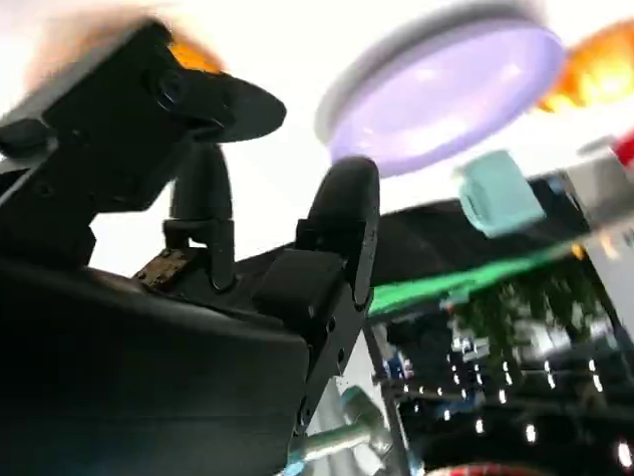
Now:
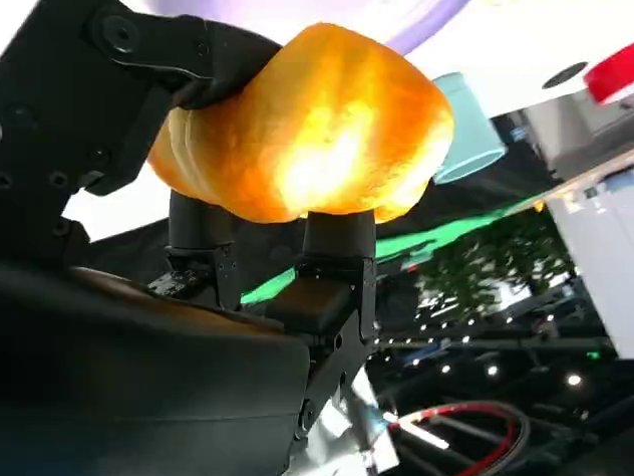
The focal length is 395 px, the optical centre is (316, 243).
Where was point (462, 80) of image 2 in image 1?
[505, 155]
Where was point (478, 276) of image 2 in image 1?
[513, 319]
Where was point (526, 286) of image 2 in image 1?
[564, 331]
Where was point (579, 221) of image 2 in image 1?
[619, 266]
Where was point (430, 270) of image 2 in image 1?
[465, 310]
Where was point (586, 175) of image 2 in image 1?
[625, 223]
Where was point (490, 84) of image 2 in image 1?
[530, 153]
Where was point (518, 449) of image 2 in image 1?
out of view
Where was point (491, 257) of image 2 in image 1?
[526, 299]
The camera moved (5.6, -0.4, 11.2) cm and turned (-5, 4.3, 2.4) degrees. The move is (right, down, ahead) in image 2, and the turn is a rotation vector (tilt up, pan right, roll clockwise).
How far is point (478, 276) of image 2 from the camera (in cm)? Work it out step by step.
Match in image 1: (513, 319)
Lens distortion: small
Without the rotation = (513, 319) rotated by (5, -4.3, -2.4) degrees = (477, 275)
Disparity in x = 477 - 478 = -1 px, too small to triangulate
Depth ≈ 374.2 cm
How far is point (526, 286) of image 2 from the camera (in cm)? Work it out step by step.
Match in image 1: (564, 331)
Lens distortion: small
Without the rotation = (564, 331) rotated by (5, -4.3, -2.4) degrees = (524, 283)
Disparity in y = 283 - 286 = -3 px, too small to triangulate
Depth ≈ 362.9 cm
